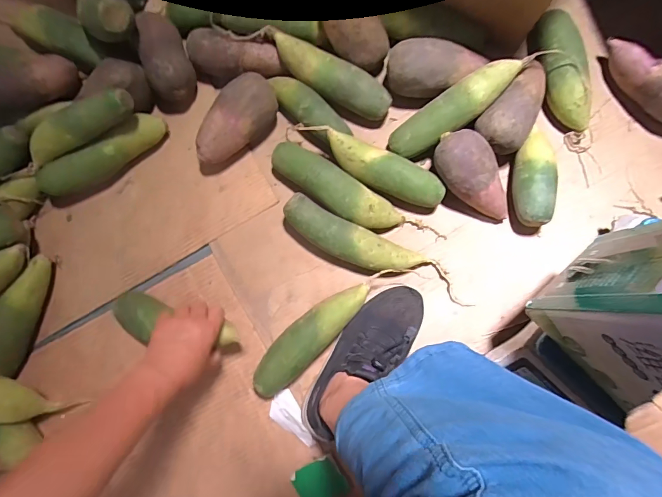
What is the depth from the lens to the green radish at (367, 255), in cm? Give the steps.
Edge pixels: (283, 210), (473, 306)
Physical size parallel to the image plane ≈ 31.0 cm
Size in the image = sqrt((473 - 283)^2 + (306 - 210)^2) = 213 px
Focal length ≈ 400 px
Depth = focal length * physical size / size in the image = 400 * 31.0 / 213 = 58.2 cm
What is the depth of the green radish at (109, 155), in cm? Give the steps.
Edge pixels: (41, 191), (165, 121)
Physical size parallel to the image plane ≈ 21.9 cm
Size in the image = sqrt((165 - 41)^2 + (191 - 121)^2) = 142 px
Depth = focal length * physical size / size in the image = 400 * 21.9 / 142 = 61.7 cm
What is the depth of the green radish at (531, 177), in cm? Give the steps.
Edge pixels: (534, 127), (534, 228)
Physical size parallel to the image plane ≈ 14.8 cm
Size in the image = 228 - 127 = 101 px
Depth = focal length * physical size / size in the image = 400 * 14.8 / 101 = 58.6 cm
